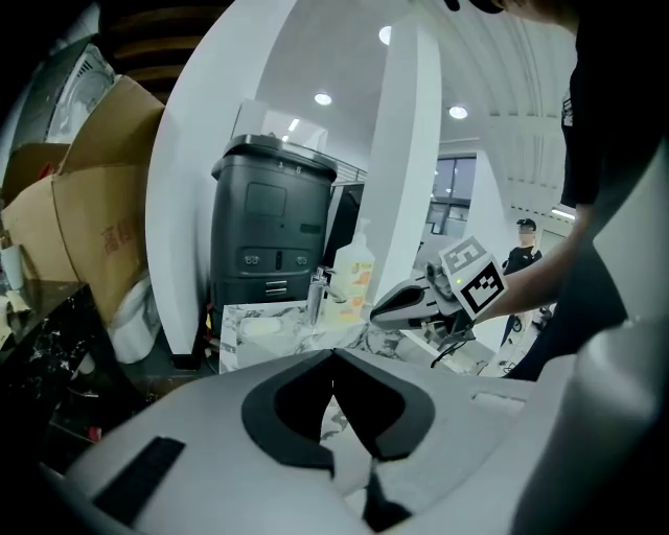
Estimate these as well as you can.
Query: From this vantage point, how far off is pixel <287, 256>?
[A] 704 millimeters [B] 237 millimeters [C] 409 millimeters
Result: A
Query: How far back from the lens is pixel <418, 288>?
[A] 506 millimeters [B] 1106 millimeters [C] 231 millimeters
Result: C
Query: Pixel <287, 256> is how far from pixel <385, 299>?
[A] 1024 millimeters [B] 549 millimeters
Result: B
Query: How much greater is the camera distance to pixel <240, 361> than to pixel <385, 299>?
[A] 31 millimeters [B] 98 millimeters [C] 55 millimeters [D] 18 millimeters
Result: C
